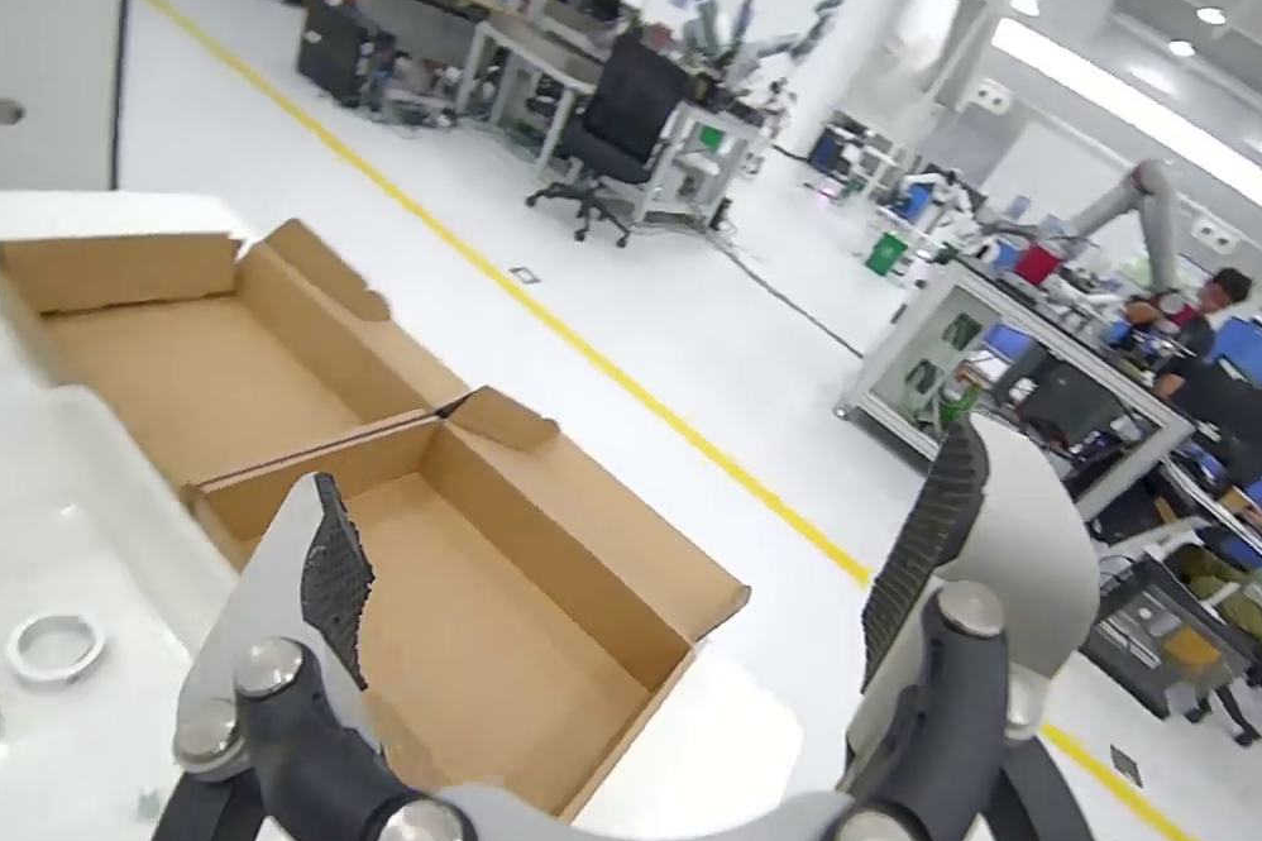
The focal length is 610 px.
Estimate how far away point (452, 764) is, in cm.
40.5
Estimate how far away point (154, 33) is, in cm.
297.3
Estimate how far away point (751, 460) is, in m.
2.418
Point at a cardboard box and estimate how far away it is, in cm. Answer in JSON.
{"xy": [536, 612], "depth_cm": 53.4}
